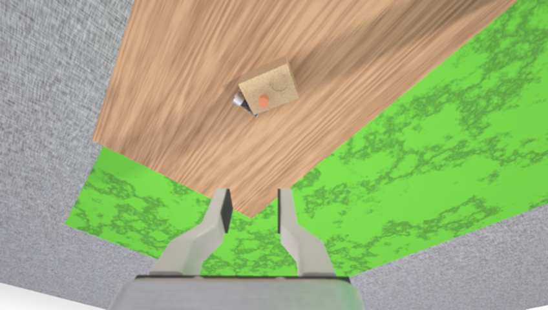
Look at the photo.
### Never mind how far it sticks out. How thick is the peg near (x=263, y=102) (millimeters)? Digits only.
16

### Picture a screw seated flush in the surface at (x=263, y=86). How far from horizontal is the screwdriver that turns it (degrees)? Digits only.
90

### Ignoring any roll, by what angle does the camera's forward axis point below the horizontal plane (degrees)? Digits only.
53

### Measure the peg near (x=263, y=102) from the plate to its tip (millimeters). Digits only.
15

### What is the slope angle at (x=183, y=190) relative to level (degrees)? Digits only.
0

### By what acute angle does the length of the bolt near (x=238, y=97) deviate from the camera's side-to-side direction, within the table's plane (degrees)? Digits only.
41

